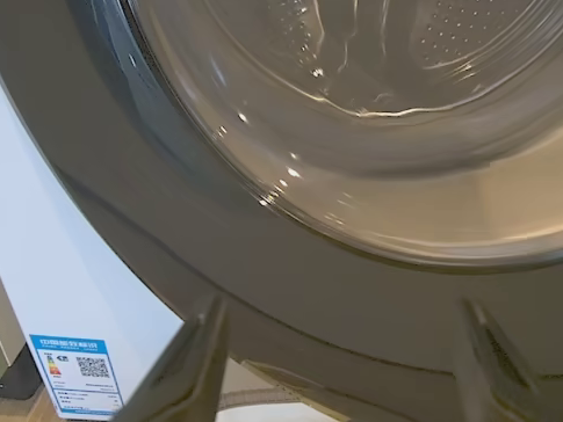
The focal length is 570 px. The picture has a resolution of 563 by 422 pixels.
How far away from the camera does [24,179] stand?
410mm

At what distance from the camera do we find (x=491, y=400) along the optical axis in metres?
0.073

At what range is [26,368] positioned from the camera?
1.940 ft

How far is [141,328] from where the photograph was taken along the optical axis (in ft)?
1.581

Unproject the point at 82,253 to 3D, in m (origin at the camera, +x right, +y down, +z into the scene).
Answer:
(-0.146, 0.033, 0.442)

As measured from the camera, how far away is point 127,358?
50.5 cm

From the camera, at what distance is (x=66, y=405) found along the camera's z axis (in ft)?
1.833

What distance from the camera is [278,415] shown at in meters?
0.442

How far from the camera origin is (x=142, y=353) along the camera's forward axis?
19.67 inches

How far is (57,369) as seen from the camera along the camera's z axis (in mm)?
528

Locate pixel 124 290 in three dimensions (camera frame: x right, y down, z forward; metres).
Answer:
(-0.121, 0.063, 0.461)
